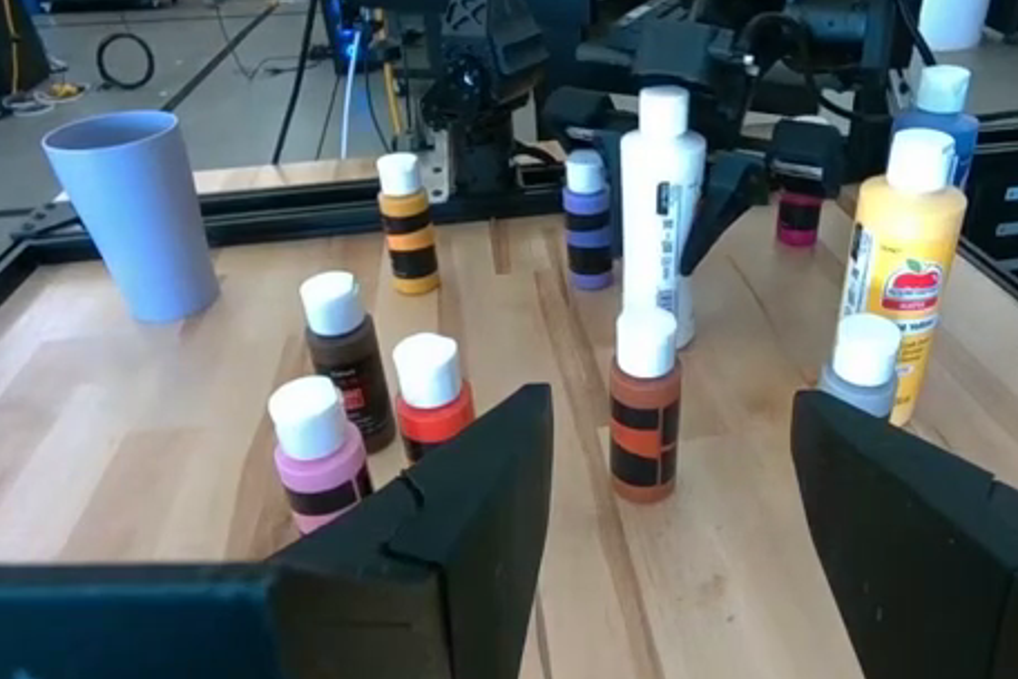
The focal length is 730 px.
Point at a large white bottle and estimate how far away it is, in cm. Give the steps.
Pixel: (664, 150)
Edge pixels: (623, 216), (693, 216)
Apparent size = 693 - 623 = 70 px
Real size ~ 4.0 cm
Distance = focal length * real size / apparent size = 730 * 4.0 / 70 = 41.7 cm
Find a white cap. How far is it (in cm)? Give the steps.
Pixel: (306, 407)
Edge pixels: (298, 378), (318, 456)
Apparent size = sqrt((318 - 298)**2 + (456 - 378)**2) = 81 px
Real size ~ 3.2 cm
Distance = focal length * real size / apparent size = 730 * 3.2 / 81 = 28.8 cm
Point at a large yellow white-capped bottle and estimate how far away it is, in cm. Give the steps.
Pixel: (911, 204)
Edge pixels: (850, 264), (942, 283)
Apparent size = sqrt((942 - 850)**2 + (283 - 264)**2) = 94 px
Real size ~ 4.3 cm
Distance = focal length * real size / apparent size = 730 * 4.3 / 94 = 33.4 cm
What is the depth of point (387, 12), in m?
1.05
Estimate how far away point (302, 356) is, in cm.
46.7
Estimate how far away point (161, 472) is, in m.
0.38
